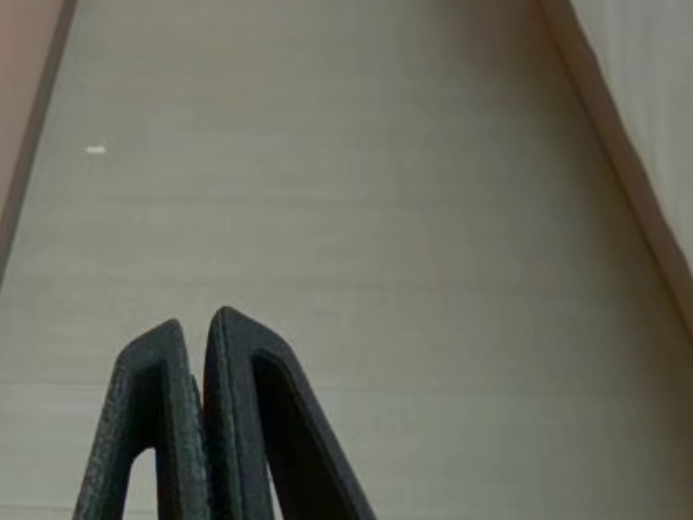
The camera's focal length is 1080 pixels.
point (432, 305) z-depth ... 1.427 meters
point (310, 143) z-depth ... 1.707 meters
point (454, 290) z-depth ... 1.454 meters
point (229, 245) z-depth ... 1.490 meters
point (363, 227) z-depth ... 1.546 meters
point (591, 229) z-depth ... 1.579 meters
